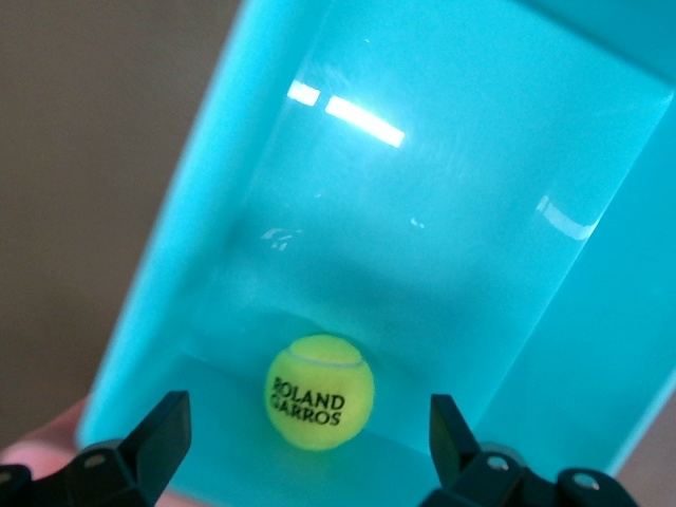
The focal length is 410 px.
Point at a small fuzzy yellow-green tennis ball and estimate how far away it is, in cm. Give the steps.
Location: (320, 390)
Opposite edges: (320, 335), (320, 449)
Span in the image = 449 - 335 = 114 px
Actual span ≈ 6.7 cm
Distance from the camera = focal length × actual span / span in the image = 410 × 6.7 / 114 = 24.1 cm
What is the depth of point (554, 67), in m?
0.25
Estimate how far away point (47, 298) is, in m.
0.27
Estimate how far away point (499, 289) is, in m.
0.28
